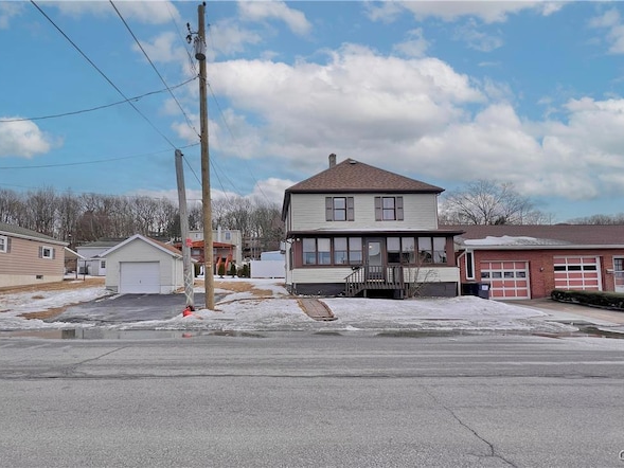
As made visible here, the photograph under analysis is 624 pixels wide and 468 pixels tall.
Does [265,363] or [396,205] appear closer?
[265,363]

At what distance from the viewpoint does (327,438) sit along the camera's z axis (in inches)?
176

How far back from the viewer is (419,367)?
789 centimetres

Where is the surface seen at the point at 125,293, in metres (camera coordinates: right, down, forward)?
(-11.22, 3.61, 27.85)

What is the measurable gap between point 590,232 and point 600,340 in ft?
67.2

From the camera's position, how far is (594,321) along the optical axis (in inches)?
672

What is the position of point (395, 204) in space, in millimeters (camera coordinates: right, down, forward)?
(5059, -1758, 27677)

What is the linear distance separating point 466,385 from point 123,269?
85.5 feet

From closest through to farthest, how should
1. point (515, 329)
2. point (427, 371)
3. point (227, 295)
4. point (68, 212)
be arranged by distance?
point (427, 371) → point (515, 329) → point (227, 295) → point (68, 212)

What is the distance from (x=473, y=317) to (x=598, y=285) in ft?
47.2

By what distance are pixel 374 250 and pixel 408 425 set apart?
22.1m

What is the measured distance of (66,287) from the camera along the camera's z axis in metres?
31.0

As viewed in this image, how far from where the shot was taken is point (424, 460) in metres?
3.95

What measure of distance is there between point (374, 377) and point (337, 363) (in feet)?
4.18

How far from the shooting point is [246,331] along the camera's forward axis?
1383cm

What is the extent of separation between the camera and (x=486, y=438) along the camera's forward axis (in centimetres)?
446

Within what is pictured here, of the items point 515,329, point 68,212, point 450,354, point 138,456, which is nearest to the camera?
point 138,456

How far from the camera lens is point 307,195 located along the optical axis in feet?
89.6

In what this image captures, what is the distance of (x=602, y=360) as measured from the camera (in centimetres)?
882

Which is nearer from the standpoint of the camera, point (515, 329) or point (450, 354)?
point (450, 354)

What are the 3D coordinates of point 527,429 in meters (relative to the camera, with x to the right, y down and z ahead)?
(2.23, 2.03, 4.73)

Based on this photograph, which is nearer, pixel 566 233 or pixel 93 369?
pixel 93 369

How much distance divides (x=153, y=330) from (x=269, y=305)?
6.14 m
